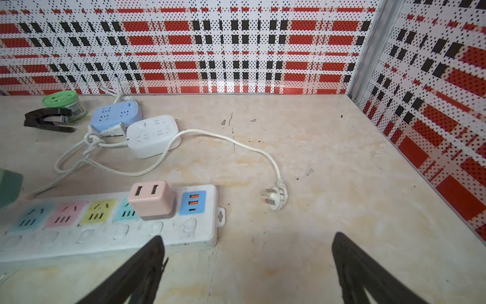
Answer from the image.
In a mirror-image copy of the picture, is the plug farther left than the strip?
Yes
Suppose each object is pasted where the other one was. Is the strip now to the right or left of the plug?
Right
